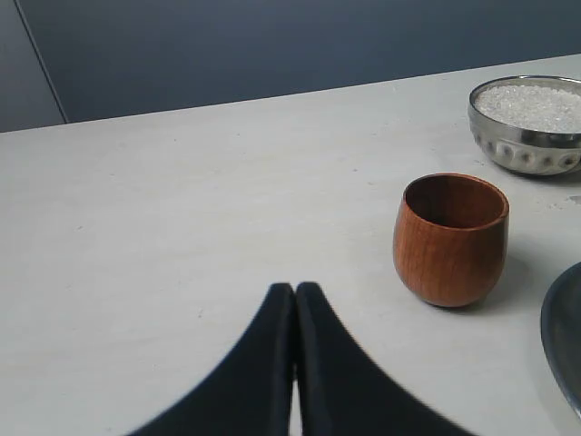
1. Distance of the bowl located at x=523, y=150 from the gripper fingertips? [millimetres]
Roughly 364 millimetres.
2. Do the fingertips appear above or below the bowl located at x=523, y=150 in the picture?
In the picture, the fingertips are below the bowl located at x=523, y=150.
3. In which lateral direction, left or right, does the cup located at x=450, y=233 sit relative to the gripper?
Right, as far as I can tell.
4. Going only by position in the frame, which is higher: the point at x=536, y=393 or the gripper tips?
In the frame, the gripper tips appear higher than the point at x=536, y=393.
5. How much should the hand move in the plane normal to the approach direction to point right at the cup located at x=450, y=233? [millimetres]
In the gripper's own frame, pointing the fingers straight at the cup located at x=450, y=233 calls for a shift of 98 millimetres to the right and 46 millimetres down.
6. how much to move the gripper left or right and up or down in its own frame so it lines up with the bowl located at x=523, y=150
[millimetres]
Go 210 millimetres to the right and 31 millimetres down.
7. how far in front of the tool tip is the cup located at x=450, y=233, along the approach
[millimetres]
The cup located at x=450, y=233 is 150 millimetres ahead.
